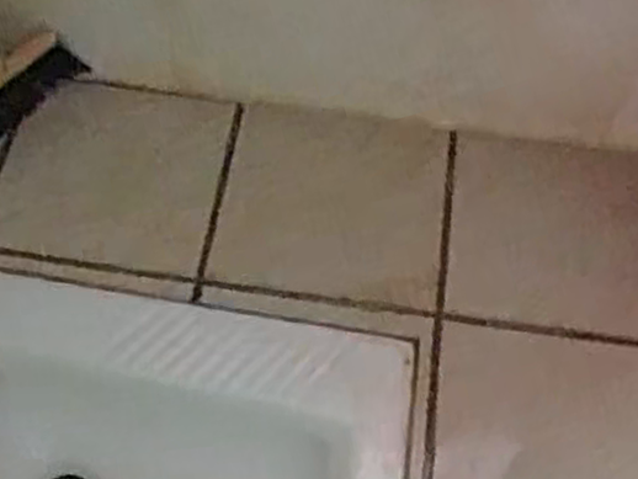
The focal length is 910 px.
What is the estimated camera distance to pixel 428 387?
1117mm

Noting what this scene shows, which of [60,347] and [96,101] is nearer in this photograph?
[60,347]

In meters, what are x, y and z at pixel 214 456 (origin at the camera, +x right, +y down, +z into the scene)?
(-0.131, 0.273, 1.135)

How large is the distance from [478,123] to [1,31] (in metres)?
0.69

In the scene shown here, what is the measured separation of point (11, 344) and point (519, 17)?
747 millimetres

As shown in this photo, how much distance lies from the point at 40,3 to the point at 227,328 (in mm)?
529

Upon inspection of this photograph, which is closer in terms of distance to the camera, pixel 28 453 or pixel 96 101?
pixel 28 453

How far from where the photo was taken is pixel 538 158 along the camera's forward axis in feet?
4.32

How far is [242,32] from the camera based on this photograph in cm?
133.2

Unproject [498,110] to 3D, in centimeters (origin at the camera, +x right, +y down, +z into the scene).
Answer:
(24.9, -18.0, 129.5)

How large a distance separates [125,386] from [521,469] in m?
0.49

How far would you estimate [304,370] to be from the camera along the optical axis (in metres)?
1.13

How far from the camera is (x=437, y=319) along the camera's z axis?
1.14 m

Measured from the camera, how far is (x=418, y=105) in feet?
4.26

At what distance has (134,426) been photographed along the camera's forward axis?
1.13 meters

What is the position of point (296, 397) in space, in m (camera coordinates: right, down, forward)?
(-0.029, 0.195, 1.119)

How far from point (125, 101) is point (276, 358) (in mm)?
466

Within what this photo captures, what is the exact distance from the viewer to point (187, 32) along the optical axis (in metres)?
1.31

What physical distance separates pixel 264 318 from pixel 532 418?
0.34 m

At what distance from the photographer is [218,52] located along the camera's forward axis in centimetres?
134.5
